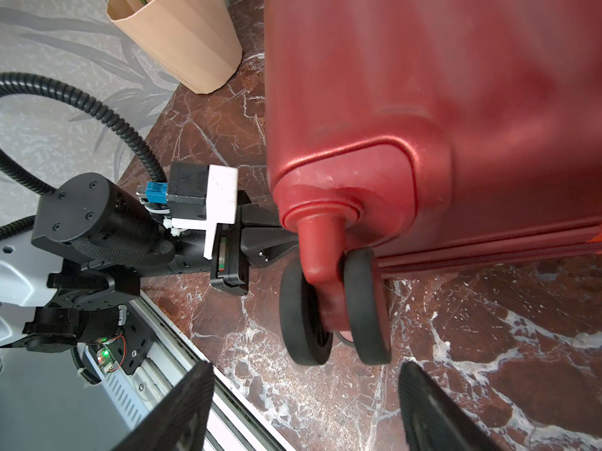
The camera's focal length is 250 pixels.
Question: Compute the depth difference, the surface at 475,415 minus the twin wheel located at 365,308.
Answer: 140 mm.

Question: Of the surface at 35,403 and the surface at 479,423, which sits deeper in the scene?
Answer: The surface at 35,403 is the more distant one.

Question: Out of the surface at 93,68 and the surface at 291,26, which one is the farther away?
Answer: the surface at 93,68

Question: Give me the range from the camera to the surface at 570,351.
Answer: It's roughly 240 mm from the lens.

Question: Not the pixel distance, the real one: how far is the surface at 93,68 from the twin wheel located at 365,308?
Answer: Approximately 753 mm.

Question: Depth of the surface at 105,29 from the viewer?
Answer: Roughly 559 mm from the viewpoint.

